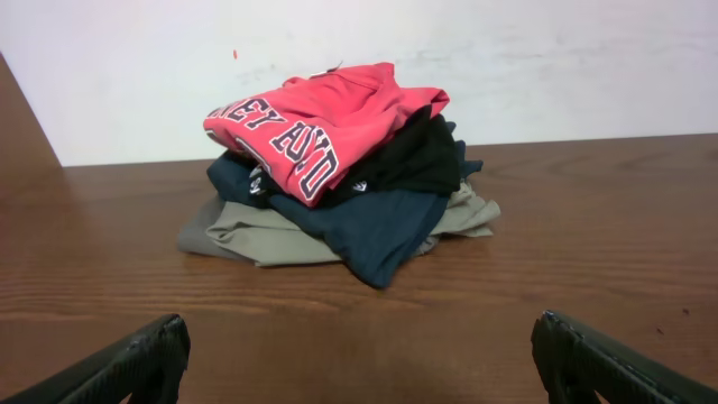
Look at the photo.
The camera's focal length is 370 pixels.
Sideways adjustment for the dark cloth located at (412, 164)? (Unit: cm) right: 5.1 centimeters
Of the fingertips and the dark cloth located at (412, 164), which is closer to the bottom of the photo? the fingertips
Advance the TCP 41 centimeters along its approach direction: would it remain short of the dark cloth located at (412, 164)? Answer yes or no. no
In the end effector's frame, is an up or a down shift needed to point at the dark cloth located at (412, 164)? down
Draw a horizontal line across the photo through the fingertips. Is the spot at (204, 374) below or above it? below
